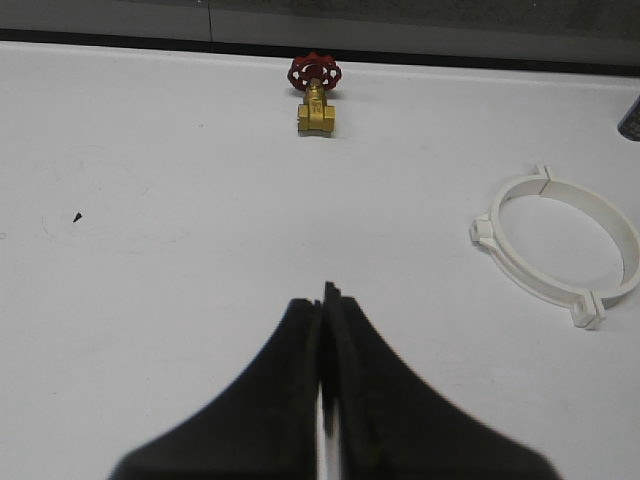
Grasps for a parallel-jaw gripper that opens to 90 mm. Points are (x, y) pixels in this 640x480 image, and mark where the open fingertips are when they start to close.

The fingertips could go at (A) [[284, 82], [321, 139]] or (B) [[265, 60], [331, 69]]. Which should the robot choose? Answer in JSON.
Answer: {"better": "A", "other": "misses"}

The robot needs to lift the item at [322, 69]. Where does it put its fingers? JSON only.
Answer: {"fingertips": [[293, 98], [336, 102]]}

